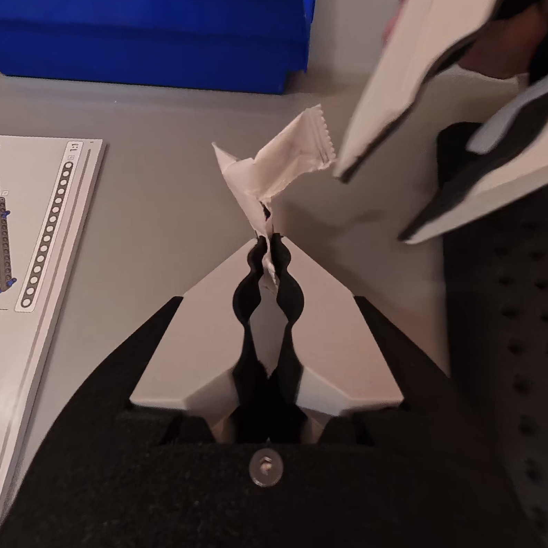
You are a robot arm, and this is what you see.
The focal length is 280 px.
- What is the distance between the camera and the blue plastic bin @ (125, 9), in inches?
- around 7.6 in
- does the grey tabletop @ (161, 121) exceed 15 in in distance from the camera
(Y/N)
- N
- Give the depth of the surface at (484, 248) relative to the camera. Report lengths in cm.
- around 19.0 cm
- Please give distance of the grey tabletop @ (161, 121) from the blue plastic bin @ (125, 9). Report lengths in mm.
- around 72 mm
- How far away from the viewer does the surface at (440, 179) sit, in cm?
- around 22.2 cm
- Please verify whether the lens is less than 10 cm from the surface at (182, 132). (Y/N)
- N
